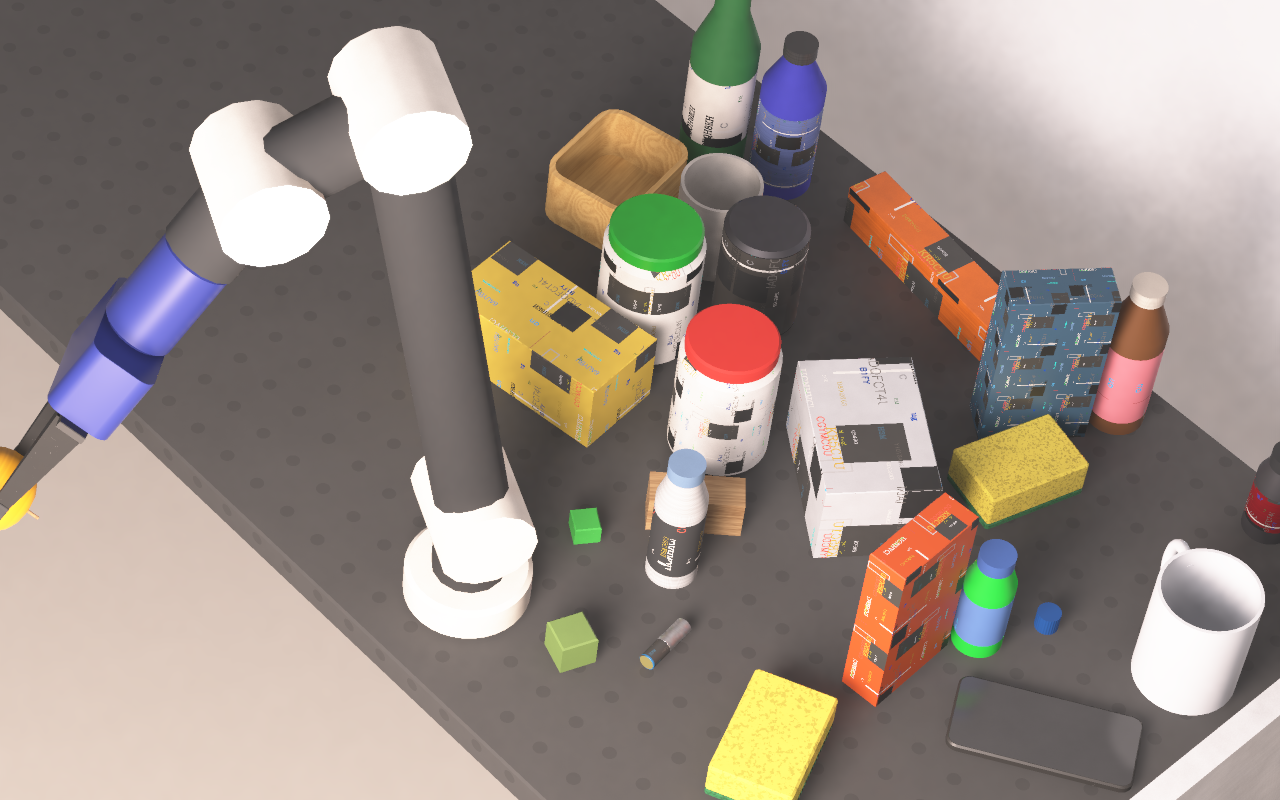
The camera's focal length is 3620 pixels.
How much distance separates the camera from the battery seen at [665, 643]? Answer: 287cm
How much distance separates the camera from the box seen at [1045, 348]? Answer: 298cm
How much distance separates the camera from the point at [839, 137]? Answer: 371cm
